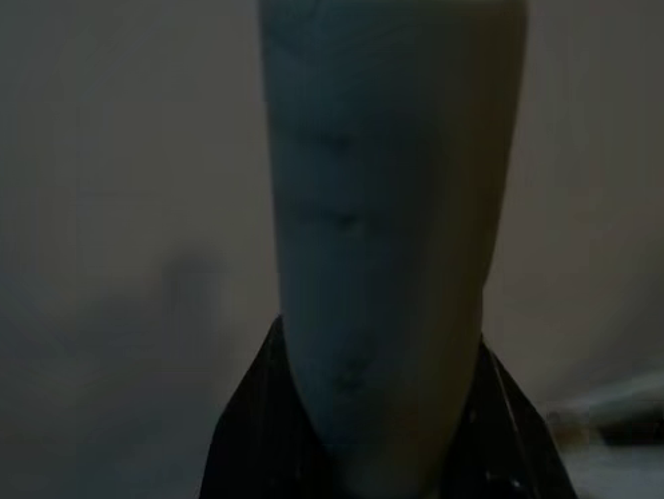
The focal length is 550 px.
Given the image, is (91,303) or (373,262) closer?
(373,262)

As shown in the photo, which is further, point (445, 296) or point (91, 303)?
point (91, 303)

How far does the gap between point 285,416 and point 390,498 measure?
1.8 cm

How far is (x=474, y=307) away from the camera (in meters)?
0.063

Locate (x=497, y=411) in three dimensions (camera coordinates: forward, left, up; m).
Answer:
(0.070, -0.021, -0.021)

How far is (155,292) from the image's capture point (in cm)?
29.9

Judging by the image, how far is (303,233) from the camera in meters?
0.060

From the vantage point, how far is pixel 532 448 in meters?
0.068

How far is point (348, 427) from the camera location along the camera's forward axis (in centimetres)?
6.7

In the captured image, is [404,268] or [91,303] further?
[91,303]

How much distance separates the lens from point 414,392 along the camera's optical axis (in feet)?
0.209

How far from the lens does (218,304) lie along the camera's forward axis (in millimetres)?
313

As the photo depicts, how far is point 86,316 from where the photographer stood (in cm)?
30.3

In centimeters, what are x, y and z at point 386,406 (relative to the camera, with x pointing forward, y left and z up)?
(6.4, -0.6, -1.8)

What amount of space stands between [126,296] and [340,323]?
0.864 ft

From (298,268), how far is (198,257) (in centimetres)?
23.5
